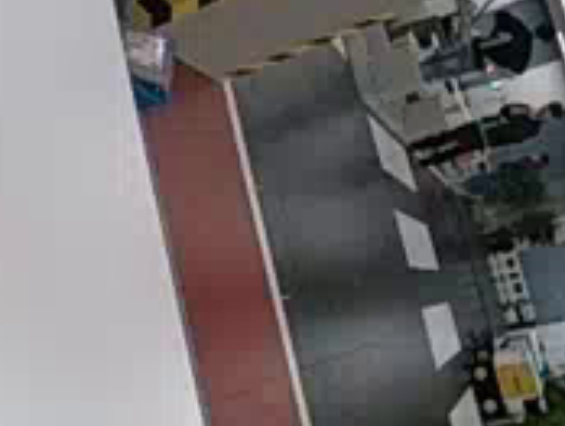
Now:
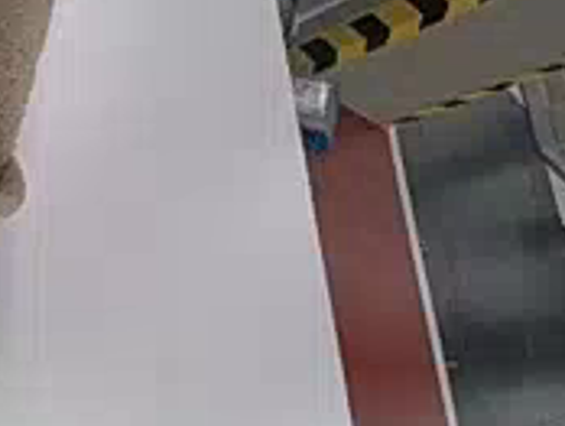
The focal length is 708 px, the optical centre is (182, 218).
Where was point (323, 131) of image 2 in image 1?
[161, 85]
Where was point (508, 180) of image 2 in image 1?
[334, 128]
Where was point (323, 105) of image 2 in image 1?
[160, 60]
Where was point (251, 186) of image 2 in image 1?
[89, 118]
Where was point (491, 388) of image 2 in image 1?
[323, 316]
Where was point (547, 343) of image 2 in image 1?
[370, 275]
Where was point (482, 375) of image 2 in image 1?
[314, 305]
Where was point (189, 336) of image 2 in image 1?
[45, 232]
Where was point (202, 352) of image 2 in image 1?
[56, 245]
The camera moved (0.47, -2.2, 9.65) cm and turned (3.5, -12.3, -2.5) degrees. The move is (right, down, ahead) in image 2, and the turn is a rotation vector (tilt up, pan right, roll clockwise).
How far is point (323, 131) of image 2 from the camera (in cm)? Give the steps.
Match in image 1: (161, 85)
Lens distortion: small
Without the rotation = (161, 85) rotated by (-3.5, 12.3, 2.5) degrees = (319, 130)
Parallax in x = 319 - 323 = -4 px, too small to triangulate
Depth by eye ≈ 222.0 cm
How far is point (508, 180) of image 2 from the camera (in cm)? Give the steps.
Match in image 1: (334, 128)
Lens distortion: small
Without the rotation = (334, 128) rotated by (-3.5, 12.3, 2.5) degrees = (505, 177)
Parallax in x = 505 - 508 = -3 px, too small to triangulate
Depth by eye ≈ 484.8 cm
